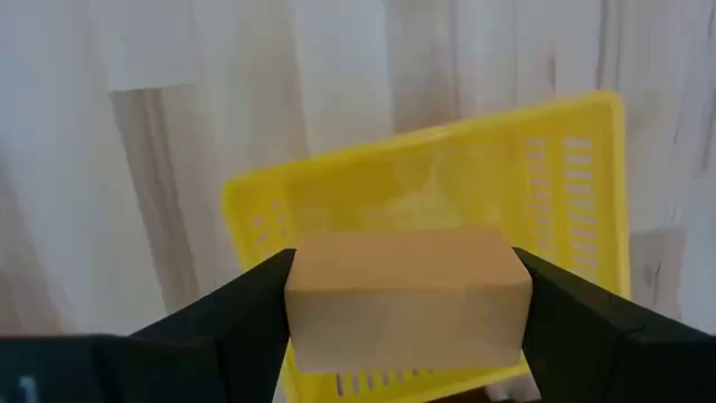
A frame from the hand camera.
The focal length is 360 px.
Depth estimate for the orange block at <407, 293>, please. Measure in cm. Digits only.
8.5
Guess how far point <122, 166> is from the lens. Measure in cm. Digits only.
17.1
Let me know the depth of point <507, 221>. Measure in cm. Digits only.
19.6
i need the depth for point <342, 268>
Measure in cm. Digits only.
9.2
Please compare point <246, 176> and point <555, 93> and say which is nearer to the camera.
point <246, 176>
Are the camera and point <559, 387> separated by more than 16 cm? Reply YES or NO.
NO
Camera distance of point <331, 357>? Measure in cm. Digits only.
9.3
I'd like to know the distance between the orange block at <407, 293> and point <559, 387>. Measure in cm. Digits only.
3.7
